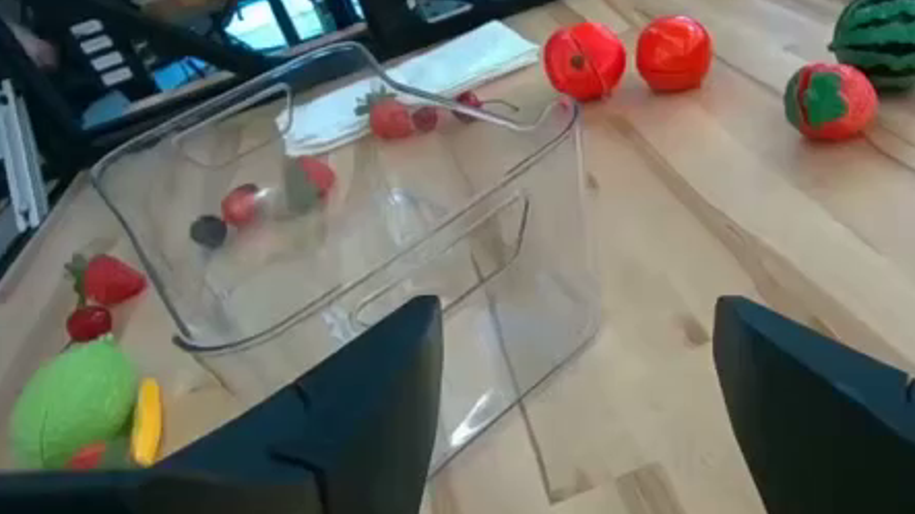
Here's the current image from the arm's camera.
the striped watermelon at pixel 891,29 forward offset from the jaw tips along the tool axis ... 29.9 cm
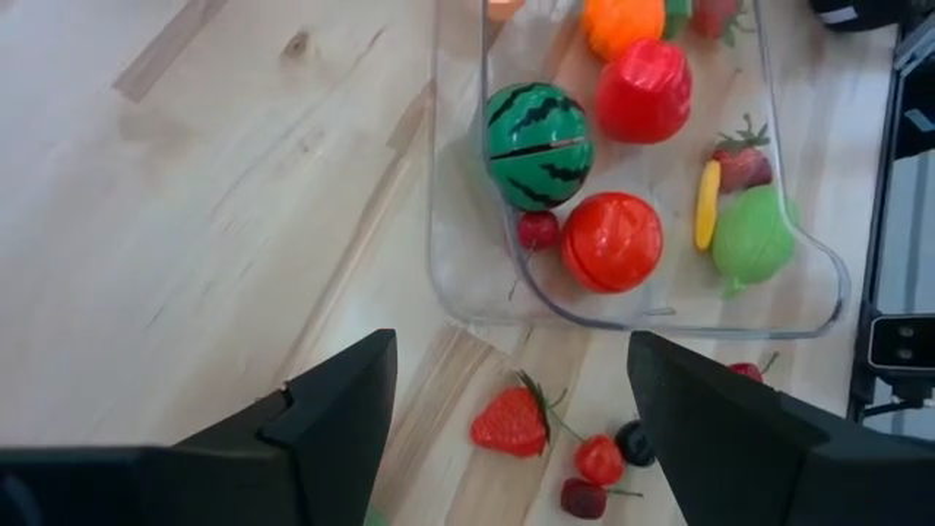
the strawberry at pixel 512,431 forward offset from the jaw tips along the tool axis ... 8.3 cm
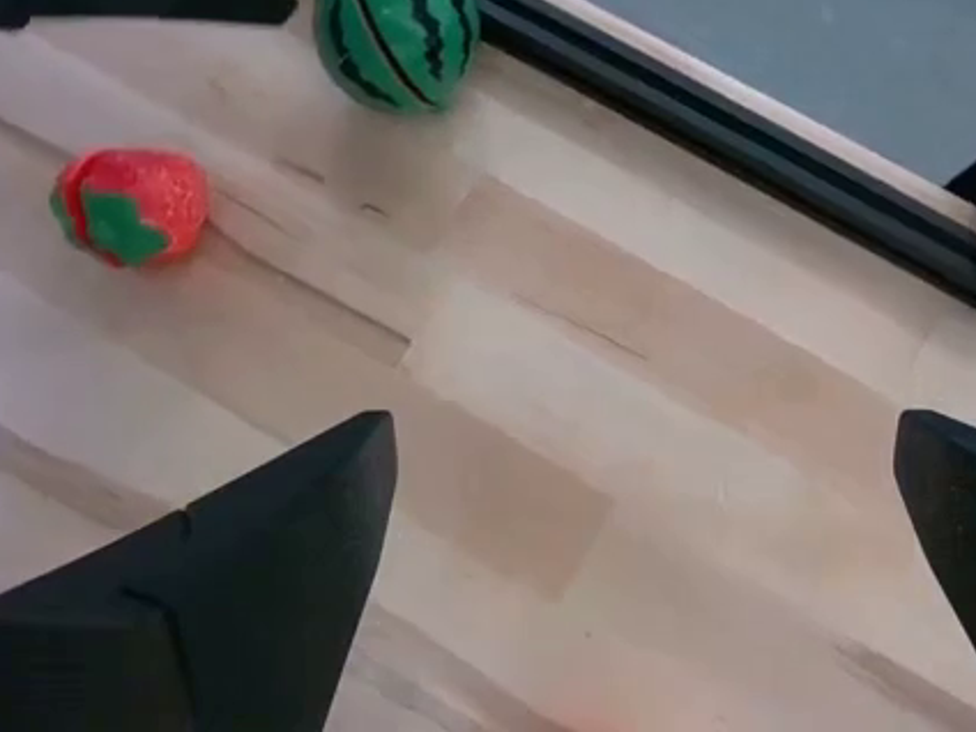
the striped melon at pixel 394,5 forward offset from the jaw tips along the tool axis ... 19.4 cm
